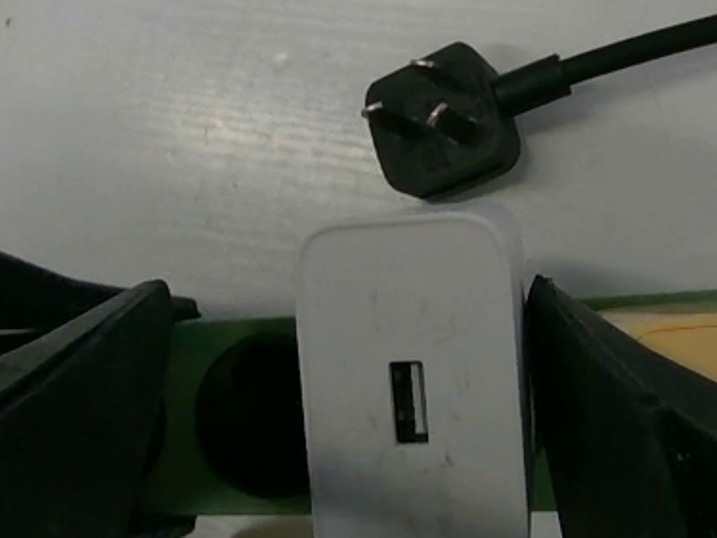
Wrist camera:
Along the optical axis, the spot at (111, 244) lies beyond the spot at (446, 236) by 124 mm.
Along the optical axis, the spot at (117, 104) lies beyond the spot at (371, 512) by 121 mm.
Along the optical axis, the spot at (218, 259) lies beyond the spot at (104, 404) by 117 mm.
